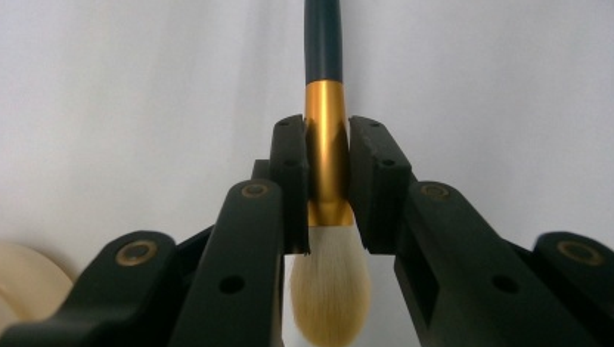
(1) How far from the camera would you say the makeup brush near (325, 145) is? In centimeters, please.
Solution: 10.1 cm
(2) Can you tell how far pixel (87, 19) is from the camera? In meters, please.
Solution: 0.171 m
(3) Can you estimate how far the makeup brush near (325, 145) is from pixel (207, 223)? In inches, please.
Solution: 3.9 in
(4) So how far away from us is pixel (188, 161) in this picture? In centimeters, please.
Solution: 17.1 cm
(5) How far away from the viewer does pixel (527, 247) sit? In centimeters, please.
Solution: 16.1 cm
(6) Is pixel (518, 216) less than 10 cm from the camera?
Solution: no
